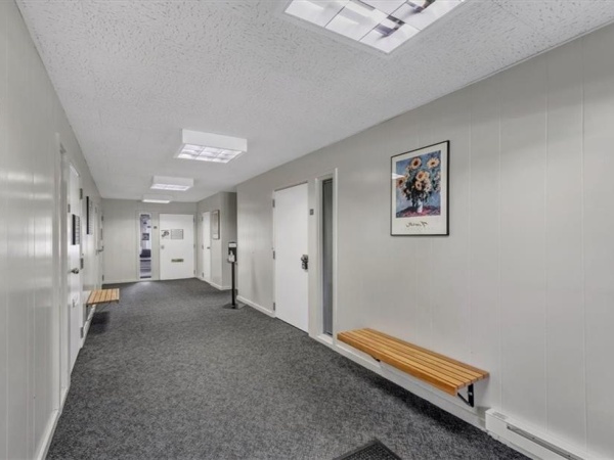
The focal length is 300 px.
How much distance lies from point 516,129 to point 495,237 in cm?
69

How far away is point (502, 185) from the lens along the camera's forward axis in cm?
202

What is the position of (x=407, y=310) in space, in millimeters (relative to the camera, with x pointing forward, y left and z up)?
(2631, -855, -684)

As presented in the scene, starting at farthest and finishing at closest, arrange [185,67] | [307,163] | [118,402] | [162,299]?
1. [162,299]
2. [307,163]
3. [118,402]
4. [185,67]

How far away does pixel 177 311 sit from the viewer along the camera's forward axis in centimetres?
513

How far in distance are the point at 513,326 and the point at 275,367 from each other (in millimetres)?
2078

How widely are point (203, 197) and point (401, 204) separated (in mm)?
6461

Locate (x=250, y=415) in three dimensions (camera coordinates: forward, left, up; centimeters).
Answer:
(223, 42, -137)

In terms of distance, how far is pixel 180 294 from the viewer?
21.2 feet

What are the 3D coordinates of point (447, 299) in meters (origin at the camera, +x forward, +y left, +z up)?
(2.33, -1.05, -0.52)

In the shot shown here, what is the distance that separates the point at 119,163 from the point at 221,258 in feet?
11.1

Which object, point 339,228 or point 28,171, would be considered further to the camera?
point 339,228

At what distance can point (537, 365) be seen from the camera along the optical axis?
185 centimetres

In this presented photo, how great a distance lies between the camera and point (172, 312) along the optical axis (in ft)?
16.6

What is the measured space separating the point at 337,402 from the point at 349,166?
7.34 feet

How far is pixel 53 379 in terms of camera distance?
2.03m

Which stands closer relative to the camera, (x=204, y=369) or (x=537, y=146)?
(x=537, y=146)

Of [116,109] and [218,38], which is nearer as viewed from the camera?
[218,38]

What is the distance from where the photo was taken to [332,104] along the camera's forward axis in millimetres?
2429

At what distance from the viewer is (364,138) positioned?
10.1 feet

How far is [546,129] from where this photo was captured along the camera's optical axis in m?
1.82

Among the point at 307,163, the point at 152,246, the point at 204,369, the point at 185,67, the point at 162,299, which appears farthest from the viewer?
the point at 152,246

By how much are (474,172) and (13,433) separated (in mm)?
2889
